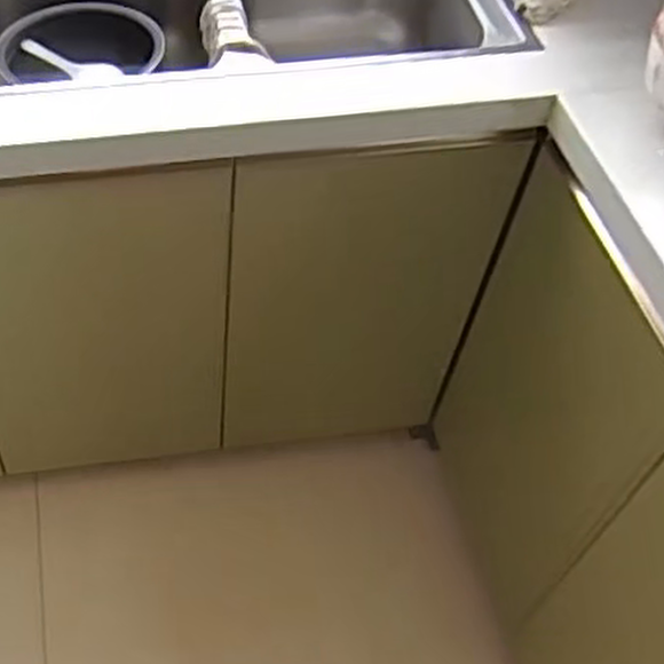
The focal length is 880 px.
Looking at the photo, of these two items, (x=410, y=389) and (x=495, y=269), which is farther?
(x=410, y=389)

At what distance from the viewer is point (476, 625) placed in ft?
5.238

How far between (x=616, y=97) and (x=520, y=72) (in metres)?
0.123

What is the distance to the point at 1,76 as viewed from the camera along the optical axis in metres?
1.167

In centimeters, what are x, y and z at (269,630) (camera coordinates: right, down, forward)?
(-11.5, 53.9, 156.3)

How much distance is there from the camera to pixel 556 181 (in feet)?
3.937

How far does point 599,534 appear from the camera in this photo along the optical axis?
117.6 centimetres

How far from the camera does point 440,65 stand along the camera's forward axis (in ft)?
3.881

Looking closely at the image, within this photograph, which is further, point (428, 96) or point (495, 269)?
point (495, 269)

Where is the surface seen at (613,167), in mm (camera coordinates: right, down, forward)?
(299, -176, 1029)

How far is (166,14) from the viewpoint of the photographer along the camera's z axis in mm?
1343

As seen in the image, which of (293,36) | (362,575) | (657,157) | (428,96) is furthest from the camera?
(362,575)

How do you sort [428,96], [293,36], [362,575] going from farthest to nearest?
[362,575]
[293,36]
[428,96]

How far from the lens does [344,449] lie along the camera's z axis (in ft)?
5.764

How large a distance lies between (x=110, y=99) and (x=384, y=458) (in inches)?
35.58

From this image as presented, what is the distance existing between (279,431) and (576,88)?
0.865 meters

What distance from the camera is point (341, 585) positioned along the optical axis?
1.630 m

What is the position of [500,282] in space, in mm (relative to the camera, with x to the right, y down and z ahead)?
(249, -72, 1401)

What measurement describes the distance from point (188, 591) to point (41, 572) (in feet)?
0.863

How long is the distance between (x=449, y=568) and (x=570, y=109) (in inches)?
35.52

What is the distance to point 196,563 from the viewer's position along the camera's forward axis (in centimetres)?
157.0

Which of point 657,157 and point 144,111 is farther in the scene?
point 144,111

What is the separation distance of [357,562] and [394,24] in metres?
0.933
